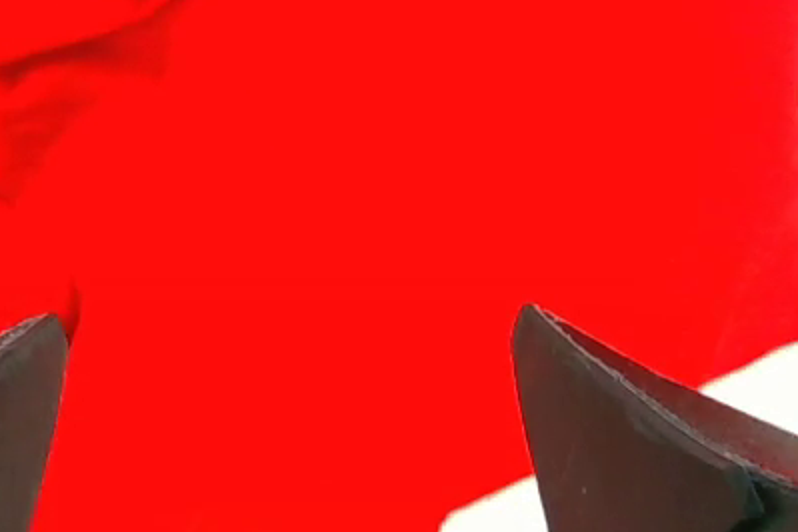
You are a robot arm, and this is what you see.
- if the hand moves 30 cm straight ahead, does it still fall short of the red cloth at column 267, row 71
Write 1 for yes and 0 for no.
- 0
- Side offset from my fingertips to the red cloth at column 267, row 71?
- 1.0 cm left.
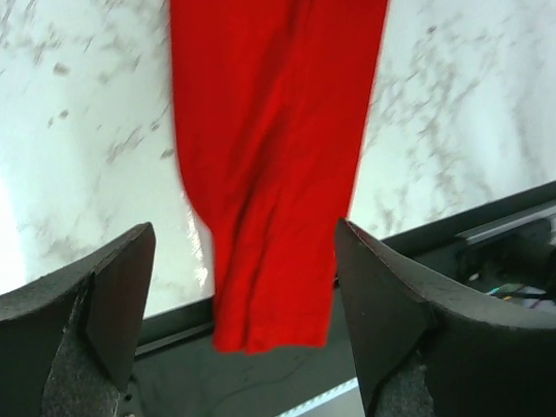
- if the hand moves 20 cm straight ahead, does it still fall short of the red cloth at column 279, row 10
Write 1 for yes and 0 for no.
- 1
- Side offset from my fingertips to the red cloth at column 279, row 10?
- 3.2 cm right.
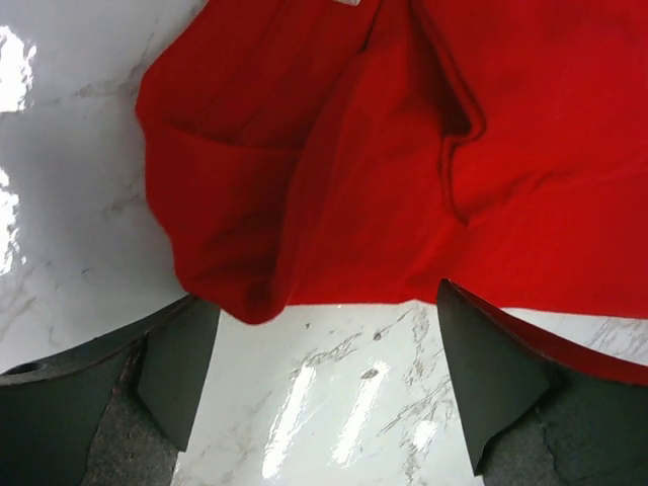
- if the hand moves 7.9 cm straight ahead, does it still fall short of the red cloth at column 377, row 149
Write 1 for yes and 0 for no.
- 0
- Side offset from my fingertips to the red cloth at column 377, row 149?
- 2.0 cm right.
